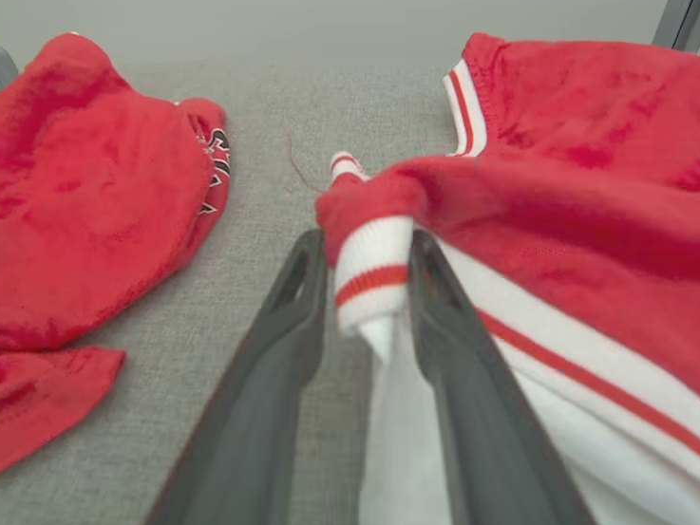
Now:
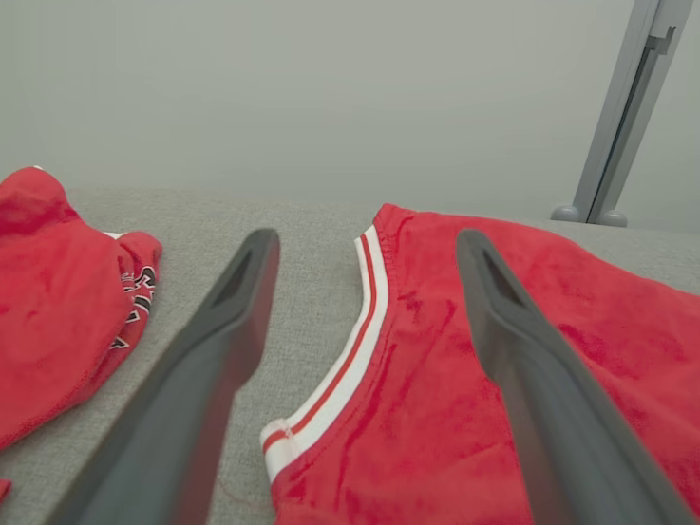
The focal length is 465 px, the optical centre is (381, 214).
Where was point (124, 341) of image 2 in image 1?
[211, 206]
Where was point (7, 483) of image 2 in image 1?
[120, 354]
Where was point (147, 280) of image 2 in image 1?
[220, 143]
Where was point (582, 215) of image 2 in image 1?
hidden
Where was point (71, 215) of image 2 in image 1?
[122, 85]
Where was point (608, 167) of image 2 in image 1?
[694, 3]
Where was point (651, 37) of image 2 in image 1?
out of view
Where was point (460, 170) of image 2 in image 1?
[522, 20]
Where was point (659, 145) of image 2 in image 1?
out of view
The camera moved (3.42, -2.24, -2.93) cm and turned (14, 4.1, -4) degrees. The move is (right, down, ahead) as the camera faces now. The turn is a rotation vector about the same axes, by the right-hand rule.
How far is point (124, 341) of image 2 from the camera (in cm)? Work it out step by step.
Match in image 1: (211, 206)
Lens distortion: small
Without the rotation = (211, 206) rotated by (-14, -4.1, 4) degrees = (164, 309)
Disparity in x = 164 - 124 = 40 px
Pixels from centre = 164 - 381 = -217 px
Depth = (focal length * move right - pixels from centre * move ahead) / disparity = (465 * 3.42 - (-217) * (-2.93)) / 40 = (1590.3 - 635.81) / 40 = 954.49 / 40 = 23.9 cm
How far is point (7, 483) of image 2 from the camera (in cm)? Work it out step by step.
Match in image 1: (120, 354)
Lens distortion: too large to triangulate
Depth by eye ≈ 16.8 cm
